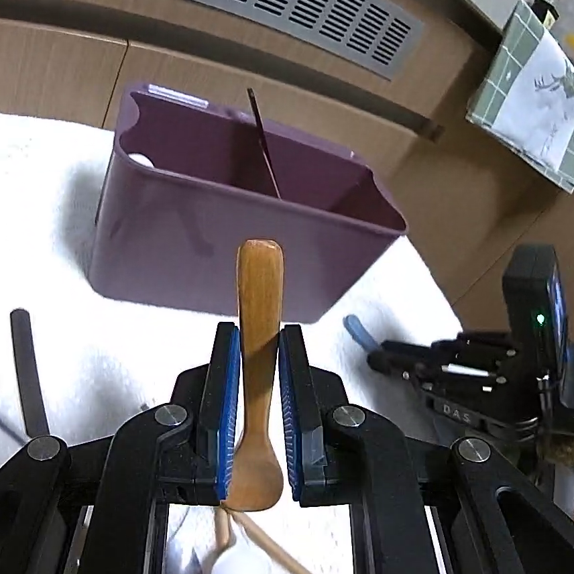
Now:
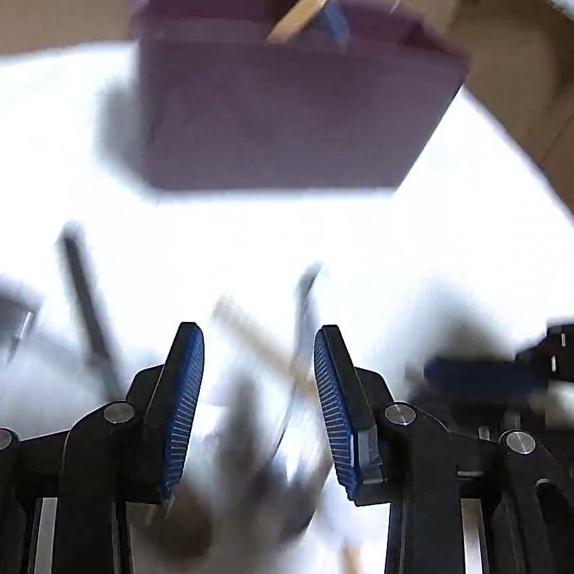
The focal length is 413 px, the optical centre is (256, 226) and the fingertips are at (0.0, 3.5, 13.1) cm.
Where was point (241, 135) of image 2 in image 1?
[188, 257]
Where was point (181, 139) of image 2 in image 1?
[132, 250]
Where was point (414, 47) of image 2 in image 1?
[361, 198]
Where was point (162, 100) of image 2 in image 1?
[124, 210]
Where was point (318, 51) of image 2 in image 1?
[273, 202]
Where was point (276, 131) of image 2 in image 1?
[220, 260]
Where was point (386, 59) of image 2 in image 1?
[332, 215]
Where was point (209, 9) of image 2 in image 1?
[184, 130]
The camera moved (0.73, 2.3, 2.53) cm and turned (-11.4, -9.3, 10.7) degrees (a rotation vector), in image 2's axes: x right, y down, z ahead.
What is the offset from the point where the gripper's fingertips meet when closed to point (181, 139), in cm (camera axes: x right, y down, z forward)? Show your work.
Match in image 1: (132, 250)
Lens distortion: too large to triangulate
Estimated depth ≈ 19.7 cm
Right of the camera ≈ -3.7 cm
Down from the camera ≈ -4.3 cm
From the fingertips = (right, down, depth) − fingertips = (-3.7, -4.3, 19.7) − (0.0, 3.5, 13.1) = (-3.7, -7.8, 6.6) cm
Would the fingertips close on that exact spot? no
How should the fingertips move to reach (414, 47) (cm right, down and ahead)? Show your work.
Match in image 1: (361, 198)
Lens distortion: too large to triangulate
Estimated depth ≈ 24.6 cm
Right of the camera ≈ 10.7 cm
Down from the camera ≈ -12.1 cm
From the fingertips = (right, down, depth) − fingertips = (10.7, -12.1, 24.6) − (0.0, 3.5, 13.1) = (10.7, -15.6, 11.5) cm
Would the fingertips close on that exact spot? no
